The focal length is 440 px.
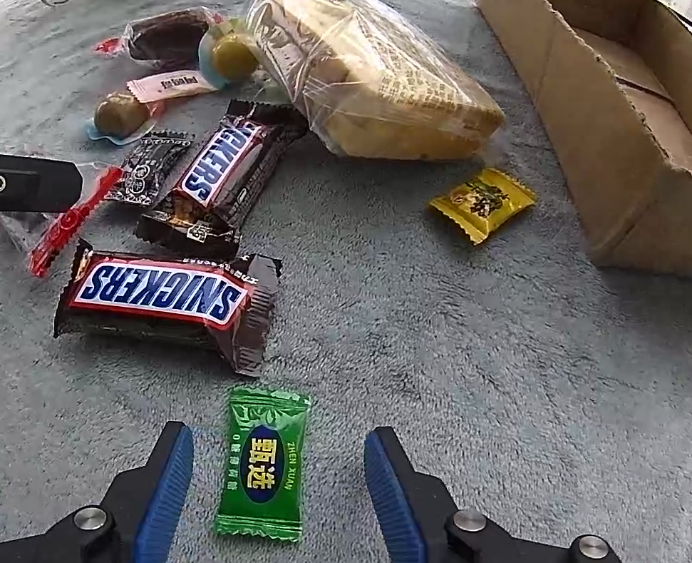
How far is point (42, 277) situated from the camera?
14.9cm

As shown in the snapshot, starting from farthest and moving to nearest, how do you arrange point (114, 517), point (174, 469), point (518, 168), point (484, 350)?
point (518, 168), point (484, 350), point (174, 469), point (114, 517)

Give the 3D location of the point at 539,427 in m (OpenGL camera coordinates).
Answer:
(0.068, -0.047, -0.134)

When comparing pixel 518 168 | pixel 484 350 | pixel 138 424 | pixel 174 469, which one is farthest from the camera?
pixel 518 168

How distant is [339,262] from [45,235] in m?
0.119

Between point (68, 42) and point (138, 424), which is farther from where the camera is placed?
point (68, 42)

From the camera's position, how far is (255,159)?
164mm

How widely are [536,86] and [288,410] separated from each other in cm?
20.8

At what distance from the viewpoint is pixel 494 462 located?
0.128m

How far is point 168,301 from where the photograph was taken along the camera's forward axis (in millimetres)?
128

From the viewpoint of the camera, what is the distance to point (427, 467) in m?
0.126

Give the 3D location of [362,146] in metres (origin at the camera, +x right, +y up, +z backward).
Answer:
(0.007, 0.049, -0.154)

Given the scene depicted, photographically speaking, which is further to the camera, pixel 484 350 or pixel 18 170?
pixel 484 350

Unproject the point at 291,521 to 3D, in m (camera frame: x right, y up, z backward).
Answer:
(-0.014, -0.069, -0.112)

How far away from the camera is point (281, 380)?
13.7 cm

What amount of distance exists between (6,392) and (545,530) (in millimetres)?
198

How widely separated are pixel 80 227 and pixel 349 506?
0.153m

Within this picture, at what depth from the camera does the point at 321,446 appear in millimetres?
127

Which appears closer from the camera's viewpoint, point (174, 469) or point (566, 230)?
point (174, 469)

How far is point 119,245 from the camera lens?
15.9 cm

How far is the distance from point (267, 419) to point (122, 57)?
0.247 metres

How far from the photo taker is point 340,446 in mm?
128

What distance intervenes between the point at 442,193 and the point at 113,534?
0.547 feet
